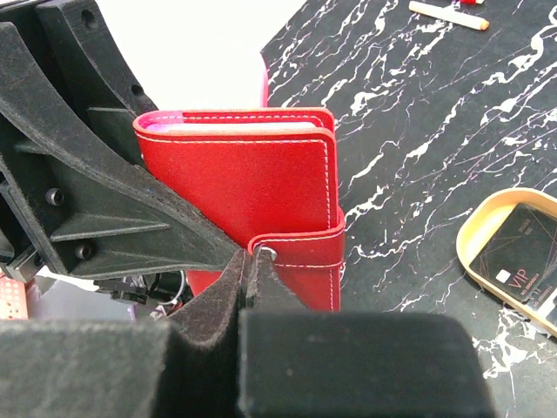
Input: If the wallet stays put and the dark card located at 533,237 is nudged so they touch, which way is the dark card located at 533,237 nudged, left or right, as the camera sees it?
Output: left
Input: If a laser dot intended for the dark card located at 533,237 fell on the wallet, would the dot be off to the left or right of where it should be?
Output: left
Input: If objects in the photo were listed from top to bottom, which of the dark card located at 533,237 or the wallet would come earlier?
Output: the wallet
